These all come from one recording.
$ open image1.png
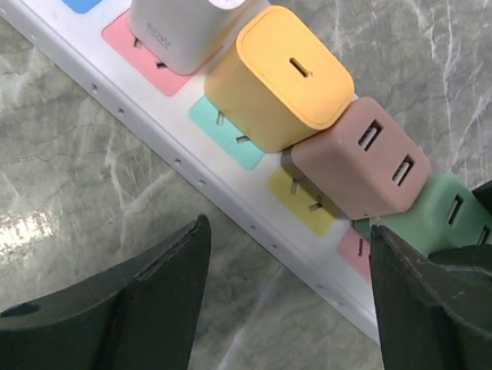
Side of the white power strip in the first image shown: right.
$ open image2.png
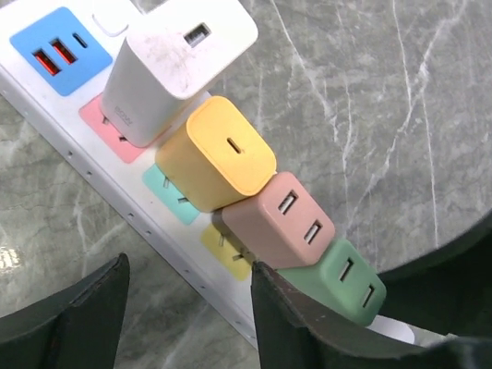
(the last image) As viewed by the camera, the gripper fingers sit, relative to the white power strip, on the right.
